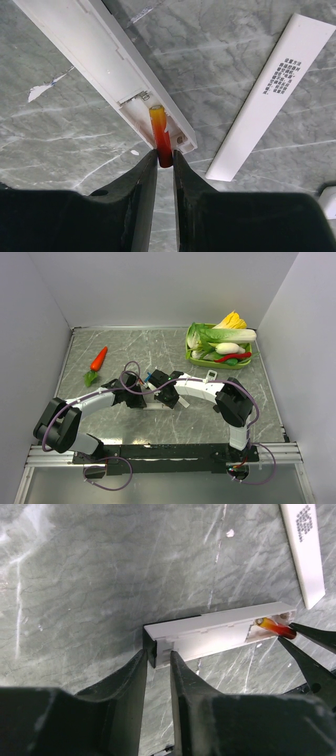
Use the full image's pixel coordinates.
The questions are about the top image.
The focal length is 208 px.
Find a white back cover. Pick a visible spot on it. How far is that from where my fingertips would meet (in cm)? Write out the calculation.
Where the fingertips would meet: pixel (164, 151), depth ≈ 14.9 cm
White back cover: pixel (268, 94), depth ≈ 14.6 cm
Forward = object depth - fingertip depth = 14.6 - 14.9 = -0.3 cm
Right of the fingertips ≈ 7.4 cm
Down from the fingertips ≈ -4.0 cm
Total distance = √(forward² + right² + down²) = √((-0.3)² + 7.4² + (-4.0)²) = 8.4 cm
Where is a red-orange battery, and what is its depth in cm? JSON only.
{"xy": [160, 138], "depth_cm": 13.3}
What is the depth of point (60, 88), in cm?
14.2
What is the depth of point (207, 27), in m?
0.122
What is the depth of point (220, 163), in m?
0.191
